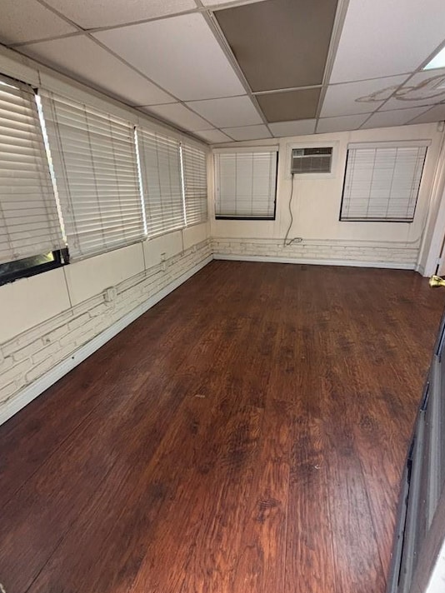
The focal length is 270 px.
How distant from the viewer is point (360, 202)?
478 cm

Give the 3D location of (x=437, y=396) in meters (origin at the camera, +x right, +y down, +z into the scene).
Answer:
(0.71, 0.33, 0.91)

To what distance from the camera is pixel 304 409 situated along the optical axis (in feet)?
6.25

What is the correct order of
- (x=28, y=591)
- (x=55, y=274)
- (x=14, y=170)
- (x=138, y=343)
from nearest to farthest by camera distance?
1. (x=28, y=591)
2. (x=14, y=170)
3. (x=55, y=274)
4. (x=138, y=343)

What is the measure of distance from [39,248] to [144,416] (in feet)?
4.62

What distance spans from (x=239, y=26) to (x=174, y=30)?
0.36 m

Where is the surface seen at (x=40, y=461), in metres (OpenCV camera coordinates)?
(-1.03, 0.93, 1.60)

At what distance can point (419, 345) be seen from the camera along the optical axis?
261 centimetres

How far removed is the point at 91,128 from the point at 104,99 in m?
0.36

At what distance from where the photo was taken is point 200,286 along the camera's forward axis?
14.1ft

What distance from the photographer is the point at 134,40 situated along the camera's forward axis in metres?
1.56

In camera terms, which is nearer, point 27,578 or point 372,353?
point 27,578

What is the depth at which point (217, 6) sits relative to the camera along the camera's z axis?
1.30 m

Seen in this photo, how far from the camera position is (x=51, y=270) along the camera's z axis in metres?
2.11

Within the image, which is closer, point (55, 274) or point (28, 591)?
point (28, 591)

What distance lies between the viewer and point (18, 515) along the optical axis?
1340 mm

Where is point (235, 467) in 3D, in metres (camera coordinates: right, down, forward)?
(0.07, 0.93, 1.52)

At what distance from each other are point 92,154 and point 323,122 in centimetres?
305

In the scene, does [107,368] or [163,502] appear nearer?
[163,502]

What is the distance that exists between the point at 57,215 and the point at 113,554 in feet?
6.97

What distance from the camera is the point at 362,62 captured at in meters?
1.89

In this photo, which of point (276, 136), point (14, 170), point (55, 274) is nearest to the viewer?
point (14, 170)

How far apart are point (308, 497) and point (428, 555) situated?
0.92 meters
